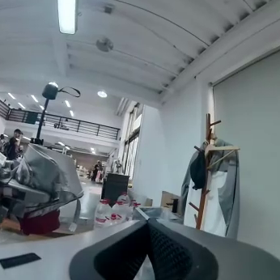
What distance separates the rack located at <204, 194> from the camera? Report lengths in centimeters. A rough figure will do. -> Approx. 66 centimeters.
Tell me by how much the point at <154, 175> is farther from the camera than the point at <167, 228>. Report lengths in centimeters. A rough figure will do. -> Approx. 216 centimeters.
Depth-wise, the point at <163, 201> or the point at <186, 84>: which comes first? -> The point at <163, 201>.
Depth check: which is nearer the camera, the point at <127, 231> or the point at <145, 145>? -> The point at <127, 231>.
Give me the depth of the point at <137, 175>. Report lengths in centimeters. A rough figure will do. -> Approx. 318 centimeters.
Give me the direct distance from the point at <154, 175> to the rack located at <204, 194>. Report lengths in centimeters. A rough figure will do. -> Approx. 161 centimeters.
